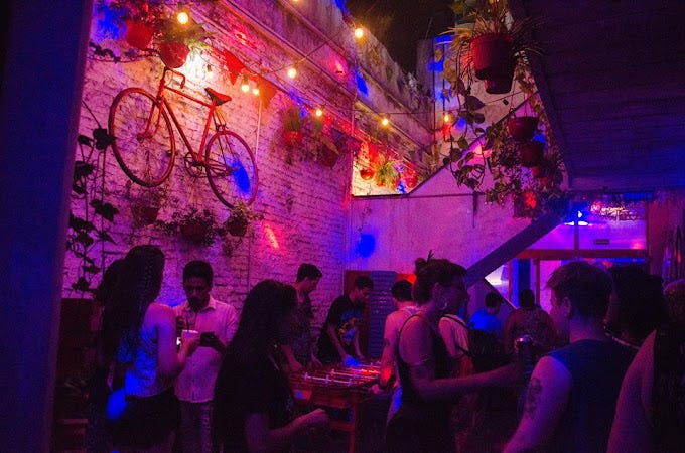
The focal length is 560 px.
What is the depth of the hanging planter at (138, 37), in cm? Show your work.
Edge pixels: (139, 20), (139, 50)
True size ≈ 30.0 cm
Size in pixels = 50 - 20 = 30 px
Distance = focal length × true size / size in pixels = 560 × 30.0 / 30 = 560.0 cm
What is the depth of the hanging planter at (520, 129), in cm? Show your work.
Edge pixels: (507, 128), (537, 128)
True size ≈ 25.1 cm
Size in pixels = 537 - 507 = 30 px
Distance = focal length × true size / size in pixels = 560 × 25.1 / 30 = 468.5 cm
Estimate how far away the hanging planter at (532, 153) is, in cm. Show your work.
Edge pixels: (531, 140), (531, 168)
True size ≈ 24.8 cm
Size in pixels = 168 - 140 = 28 px
Distance = focal length × true size / size in pixels = 560 × 24.8 / 28 = 496.0 cm
